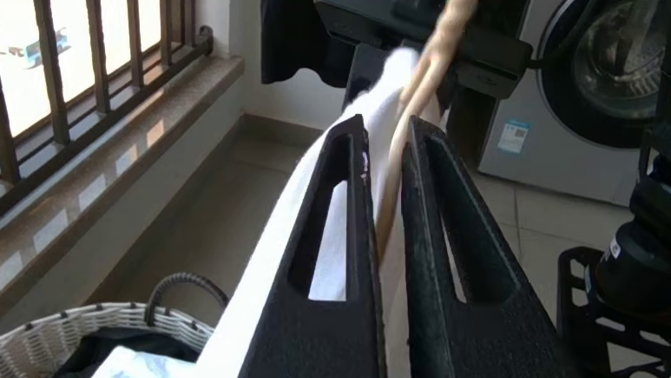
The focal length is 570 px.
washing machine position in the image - 604,63
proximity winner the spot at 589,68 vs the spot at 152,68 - The spot at 152,68
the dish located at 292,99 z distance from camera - Not in this picture
